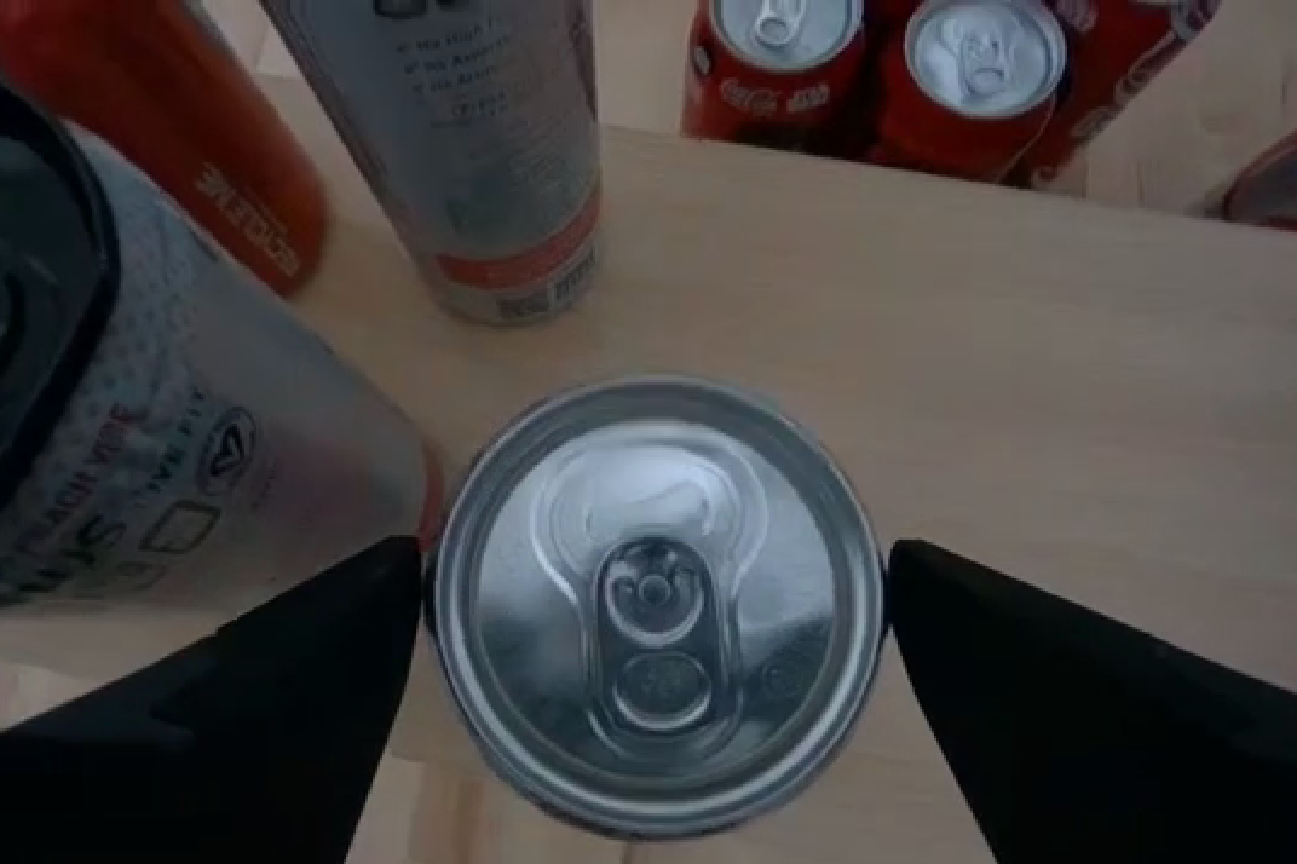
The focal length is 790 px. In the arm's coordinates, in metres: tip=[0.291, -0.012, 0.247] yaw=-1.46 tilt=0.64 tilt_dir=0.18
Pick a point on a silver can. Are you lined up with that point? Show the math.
Silver can: at (1293, 192)
Spot straight below the gripper: (662, 579)
Offset right in the image ≈ 0.234 m
Offset up in the image ≈ 0.150 m
Image right, in the arm's axes = (cos(yaw), sin(yaw)) = (cos(-1.46), sin(-1.46)) = (0.111, -0.994)
Image up, in the arm's axes = (-sin(yaw), cos(yaw)) = (0.994, 0.111)
Move = offset right · image right + offset up · image up = 0.234 · (0.111, -0.994) + 0.150 · (0.994, 0.111) = (0.175, -0.216) m
Goal = tip + move = (0.291, -0.012) + (0.175, -0.216) = (0.466, -0.228) m
Distance to move = √(0.175² + (-0.216)²) = 0.278 m
Lined up (within 0.02 m)? 0.278 ≥ 0.02, so no
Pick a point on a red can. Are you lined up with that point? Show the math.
Red can: at (976, 59)
Spot straight below the gripper: (662, 579)
Offset right in the image ≈ 0.118 m
Offset up in the image ≈ 0.190 m
Image right, in the arm's axes = (cos(yaw), sin(yaw)) = (cos(-1.46), sin(-1.46)) = (0.111, -0.994)
Image up, in the arm's axes = (-sin(yaw), cos(yaw)) = (0.994, 0.111)
Move = offset right · image right + offset up · image up = 0.118 · (0.111, -0.994) + 0.190 · (0.994, 0.111) = (0.202, -0.096) m
Goal = tip + move = (0.291, -0.012) + (0.202, -0.096) = (0.493, -0.108) m
Distance to move = √(0.202² + (-0.096)²) = 0.224 m
Lined up (within 0.02 m)? 0.224 ≥ 0.02, so no
